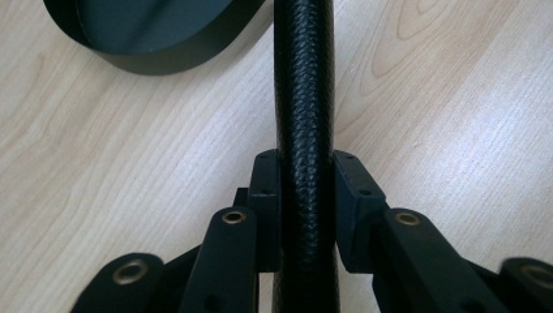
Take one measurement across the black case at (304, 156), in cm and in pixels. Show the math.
Physical size ≈ 1.8 cm
Endpoints: (279, 156), (331, 156)
Size in the image = 331 - 279 = 52 px
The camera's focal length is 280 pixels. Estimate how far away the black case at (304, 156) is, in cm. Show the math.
Distance from the camera = focal length × physical size / size in the image = 280 × 1.8 / 52 = 9.7 cm
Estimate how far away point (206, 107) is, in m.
0.194
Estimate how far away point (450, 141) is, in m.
0.168
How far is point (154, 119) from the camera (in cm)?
19.8
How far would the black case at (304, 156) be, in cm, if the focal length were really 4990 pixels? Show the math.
Distance from the camera = focal length × physical size / size in the image = 4990 × 1.8 / 52 = 172.7 cm
